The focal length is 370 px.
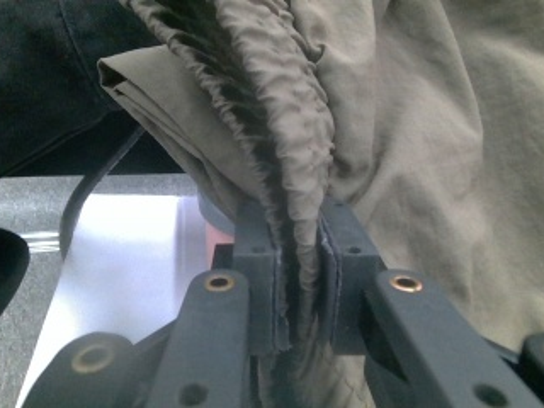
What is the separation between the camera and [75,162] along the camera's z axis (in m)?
1.251

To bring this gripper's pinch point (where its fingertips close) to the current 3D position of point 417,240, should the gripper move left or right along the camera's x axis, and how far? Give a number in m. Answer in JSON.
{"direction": "right", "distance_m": 0.061}

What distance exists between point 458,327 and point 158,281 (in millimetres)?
263

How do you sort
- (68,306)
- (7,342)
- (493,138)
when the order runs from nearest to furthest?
(493,138) → (68,306) → (7,342)

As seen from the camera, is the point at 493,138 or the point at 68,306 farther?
the point at 68,306

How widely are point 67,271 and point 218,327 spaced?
27.5cm

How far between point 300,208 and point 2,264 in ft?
0.875

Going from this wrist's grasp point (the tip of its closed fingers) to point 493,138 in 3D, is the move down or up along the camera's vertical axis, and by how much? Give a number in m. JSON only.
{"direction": "up", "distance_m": 0.042}

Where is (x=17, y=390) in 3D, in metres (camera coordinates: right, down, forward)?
(-0.584, 0.428, 0.813)

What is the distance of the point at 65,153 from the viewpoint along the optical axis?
122.3 centimetres

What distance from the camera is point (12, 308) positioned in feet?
3.204

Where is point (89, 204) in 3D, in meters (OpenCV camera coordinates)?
(-0.177, 0.001, 0.349)

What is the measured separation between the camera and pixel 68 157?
1233mm

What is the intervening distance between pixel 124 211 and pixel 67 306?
110mm

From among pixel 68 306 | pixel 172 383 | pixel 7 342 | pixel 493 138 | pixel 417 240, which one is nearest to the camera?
pixel 172 383

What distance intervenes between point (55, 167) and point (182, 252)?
1162 millimetres

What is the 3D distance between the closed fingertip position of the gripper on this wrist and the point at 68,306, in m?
0.224

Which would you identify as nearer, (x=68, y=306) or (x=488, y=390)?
(x=488, y=390)

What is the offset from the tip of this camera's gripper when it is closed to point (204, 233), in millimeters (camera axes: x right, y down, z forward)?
(-67, 19, 229)

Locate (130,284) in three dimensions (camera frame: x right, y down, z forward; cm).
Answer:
(-11.2, 6.4, 28.5)

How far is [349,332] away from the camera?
83 mm

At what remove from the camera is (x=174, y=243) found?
12.79 inches

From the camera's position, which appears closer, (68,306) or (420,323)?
(420,323)

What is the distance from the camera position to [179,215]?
356 mm

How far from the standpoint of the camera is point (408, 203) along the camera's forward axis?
0.550 feet

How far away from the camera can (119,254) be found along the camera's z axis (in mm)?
307

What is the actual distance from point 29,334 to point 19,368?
9.2 cm
